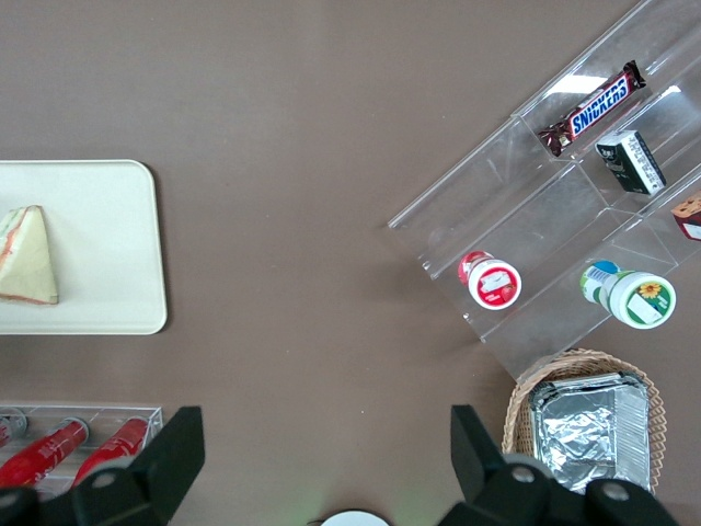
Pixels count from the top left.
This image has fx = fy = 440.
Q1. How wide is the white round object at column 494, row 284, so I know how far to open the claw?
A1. 5.1 centimetres.

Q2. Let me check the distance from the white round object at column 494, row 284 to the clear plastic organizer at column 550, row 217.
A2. 24.0 centimetres.

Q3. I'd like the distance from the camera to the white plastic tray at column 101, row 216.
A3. 62.3 centimetres.

